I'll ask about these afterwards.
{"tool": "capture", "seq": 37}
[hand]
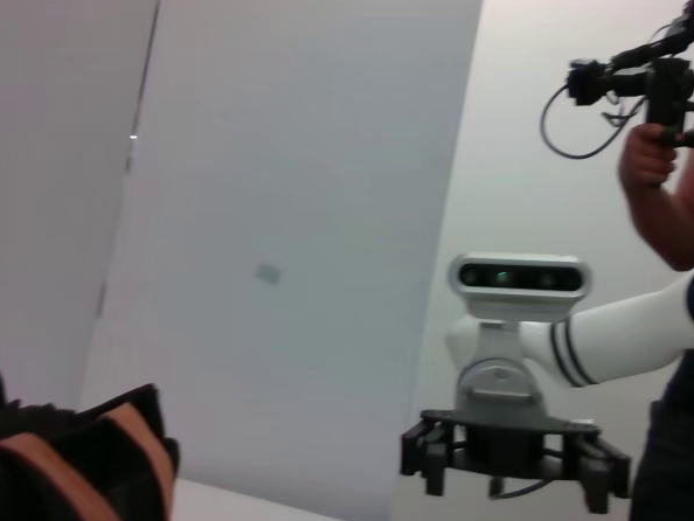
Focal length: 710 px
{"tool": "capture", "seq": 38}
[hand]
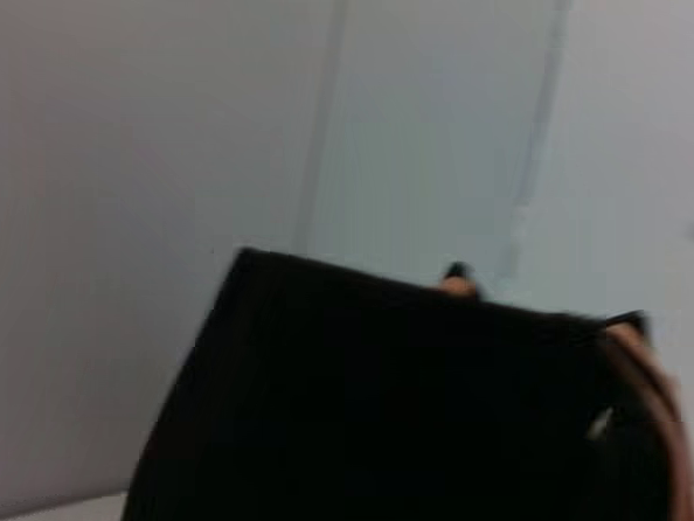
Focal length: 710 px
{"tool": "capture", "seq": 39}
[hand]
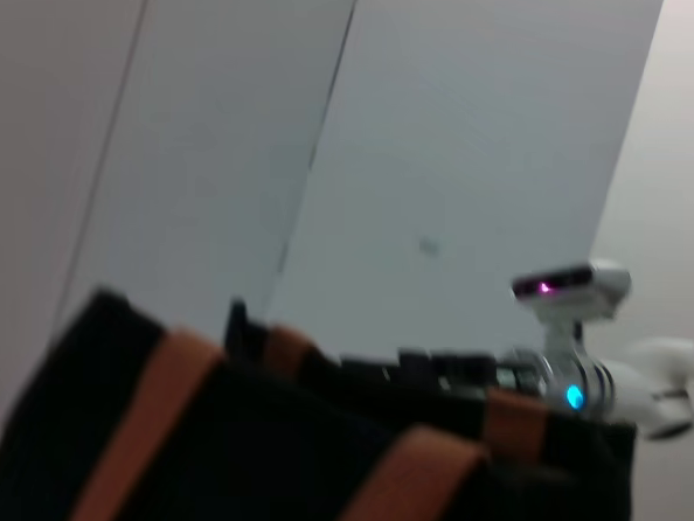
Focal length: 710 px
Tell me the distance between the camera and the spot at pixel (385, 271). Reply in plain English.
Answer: Looks like 98.7 cm.
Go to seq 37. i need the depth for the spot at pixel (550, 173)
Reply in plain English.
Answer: 188.1 cm or so.
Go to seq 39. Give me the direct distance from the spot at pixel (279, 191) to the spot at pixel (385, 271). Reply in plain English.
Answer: Best guess: 18.6 cm.
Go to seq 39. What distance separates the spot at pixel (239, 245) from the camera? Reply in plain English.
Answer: Depth: 92.8 cm.
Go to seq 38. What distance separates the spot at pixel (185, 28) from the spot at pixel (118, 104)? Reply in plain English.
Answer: Estimated: 7.2 cm.
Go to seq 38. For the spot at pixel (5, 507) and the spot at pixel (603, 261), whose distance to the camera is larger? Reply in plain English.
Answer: It would be the spot at pixel (603, 261).
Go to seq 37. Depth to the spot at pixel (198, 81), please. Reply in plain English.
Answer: The spot at pixel (198, 81) sits about 87.8 cm away.
